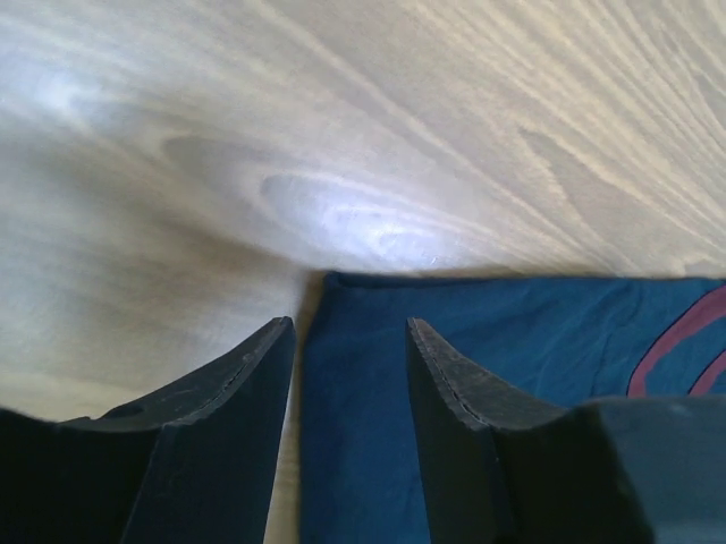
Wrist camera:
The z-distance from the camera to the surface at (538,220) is 23 cm.
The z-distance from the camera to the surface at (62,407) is 16 cm.
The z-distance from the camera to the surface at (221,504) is 8 cm.
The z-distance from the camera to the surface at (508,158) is 22 cm.
